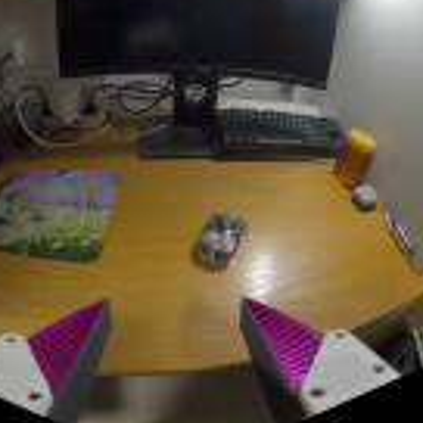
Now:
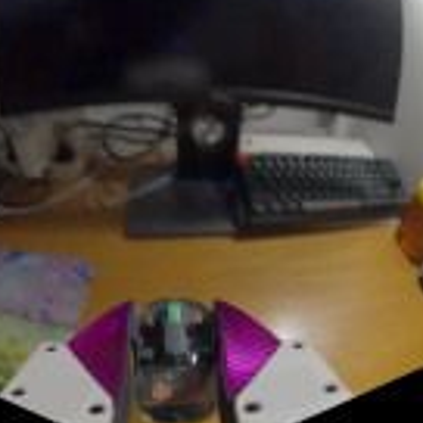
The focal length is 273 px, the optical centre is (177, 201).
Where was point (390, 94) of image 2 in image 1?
[322, 69]
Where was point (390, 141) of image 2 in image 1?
[333, 105]
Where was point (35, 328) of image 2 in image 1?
[84, 209]
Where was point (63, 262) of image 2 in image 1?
[99, 173]
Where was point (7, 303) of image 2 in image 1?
[61, 199]
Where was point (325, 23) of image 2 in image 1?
[271, 25]
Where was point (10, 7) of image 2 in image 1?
[73, 7]
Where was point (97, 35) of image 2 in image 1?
[132, 31]
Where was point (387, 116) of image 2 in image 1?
[320, 85]
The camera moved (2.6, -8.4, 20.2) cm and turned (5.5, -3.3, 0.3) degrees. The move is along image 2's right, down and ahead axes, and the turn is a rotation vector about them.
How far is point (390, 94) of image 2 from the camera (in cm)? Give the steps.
In image 1: (322, 69)
Lens distortion: too large to triangulate
Depth by eye: about 28.1 cm
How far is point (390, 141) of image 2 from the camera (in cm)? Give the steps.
In image 1: (333, 105)
Lens distortion: too large to triangulate
Depth by eye: about 42.9 cm
